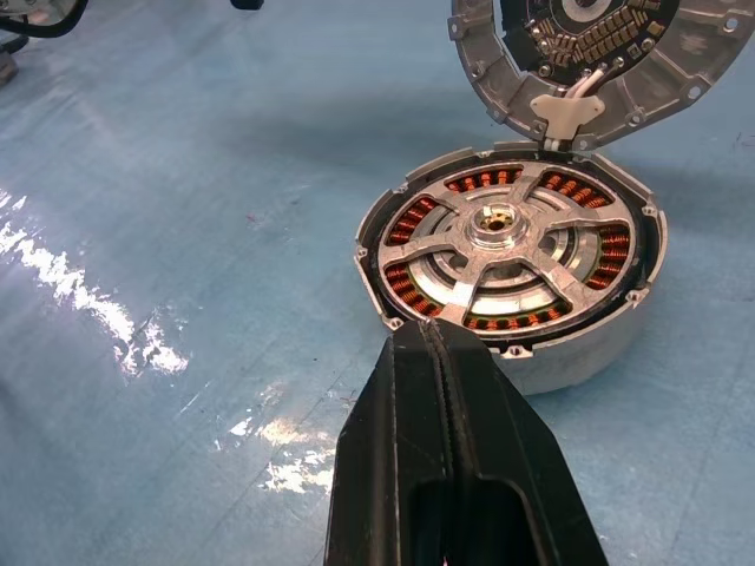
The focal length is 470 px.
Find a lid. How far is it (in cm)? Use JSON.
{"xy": [580, 71], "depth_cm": 15.8}
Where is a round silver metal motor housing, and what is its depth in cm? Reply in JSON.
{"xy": [523, 247], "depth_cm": 14.8}
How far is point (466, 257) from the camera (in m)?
0.152
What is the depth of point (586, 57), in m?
0.154
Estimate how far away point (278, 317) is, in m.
0.199
